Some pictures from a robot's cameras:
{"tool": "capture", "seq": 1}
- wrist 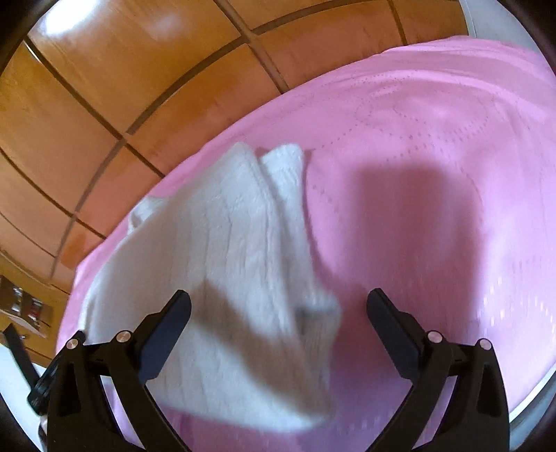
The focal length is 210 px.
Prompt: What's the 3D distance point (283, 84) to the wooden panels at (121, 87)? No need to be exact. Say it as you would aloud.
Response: Fifteen inches.

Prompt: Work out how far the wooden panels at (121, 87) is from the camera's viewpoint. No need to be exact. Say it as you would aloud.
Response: Twelve inches.

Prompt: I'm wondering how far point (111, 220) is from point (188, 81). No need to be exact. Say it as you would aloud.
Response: Twenty inches.

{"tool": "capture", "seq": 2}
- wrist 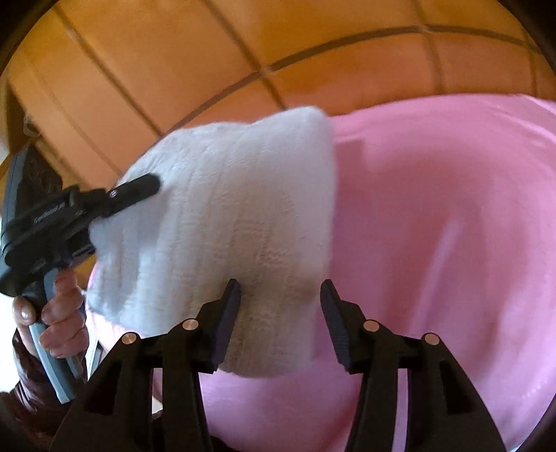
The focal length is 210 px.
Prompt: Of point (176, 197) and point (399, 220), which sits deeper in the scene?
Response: Point (399, 220).

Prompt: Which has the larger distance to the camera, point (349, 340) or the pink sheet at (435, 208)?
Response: The pink sheet at (435, 208).

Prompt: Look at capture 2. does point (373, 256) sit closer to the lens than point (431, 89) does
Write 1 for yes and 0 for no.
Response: 1

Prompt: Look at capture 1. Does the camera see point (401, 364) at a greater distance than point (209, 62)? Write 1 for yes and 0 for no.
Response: 0

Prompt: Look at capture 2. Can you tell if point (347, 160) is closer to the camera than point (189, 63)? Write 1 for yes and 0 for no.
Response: 1

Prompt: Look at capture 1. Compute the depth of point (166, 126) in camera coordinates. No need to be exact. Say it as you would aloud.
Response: Sixteen inches.

